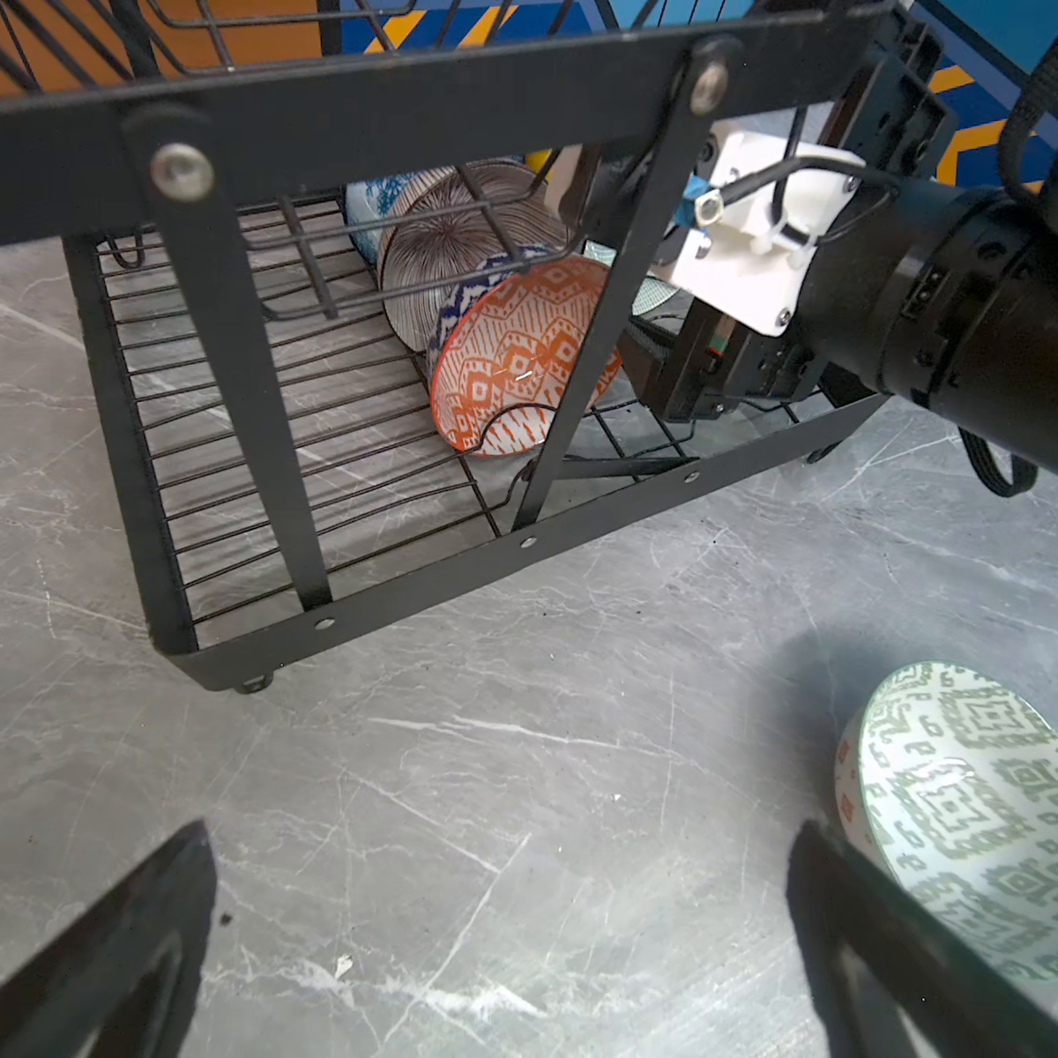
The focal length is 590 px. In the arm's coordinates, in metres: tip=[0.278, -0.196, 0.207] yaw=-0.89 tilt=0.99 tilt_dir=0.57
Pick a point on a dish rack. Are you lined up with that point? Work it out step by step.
Dish rack: at (118, 126)
Where the gripper would land if lowered straight down: (425, 870)
Error right in the picture ≈ -0.063 m
Error up in the picture ≈ 0.086 m
Picture right, in the arm's axes = (cos(yaw), sin(yaw)) = (cos(-0.89), sin(-0.89)) = (0.629, -0.777)
Picture up, in the arm's axes = (-sin(yaw), cos(yaw)) = (0.777, 0.629)
Move = error right · picture right + error up · picture up = -0.063 · (0.629, -0.777) + 0.086 · (0.777, 0.629) = (0.027, 0.103) m
New position = tip + move = (0.278, -0.196) + (0.027, 0.103) = (0.305, -0.093) m
Distance to move = √(0.027² + 0.103²) = 0.106 m
Lined up (within 0.02 m)? 0.106 ≥ 0.02, so no
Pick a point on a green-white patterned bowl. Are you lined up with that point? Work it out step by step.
Green-white patterned bowl: at (971, 809)
Where the gripper would land if lowered straight down: (425, 870)
Error right in the picture ≈ 0.272 m
Error up in the picture ≈ 0.024 m
Picture right, in the arm's axes = (cos(yaw), sin(yaw)) = (cos(-0.89), sin(-0.89)) = (0.629, -0.777)
Picture up, in the arm's axes = (-sin(yaw), cos(yaw)) = (0.777, 0.629)
Move = error right · picture right + error up · picture up = 0.272 · (0.629, -0.777) + 0.024 · (0.777, 0.629) = (0.190, -0.196) m
New position = tip + move = (0.278, -0.196) + (0.190, -0.196) = (0.468, -0.392) m
Distance to move = √(0.190² + (-0.196)²) = 0.273 m
Lined up (within 0.02 m)? 0.273 ≥ 0.02, so no
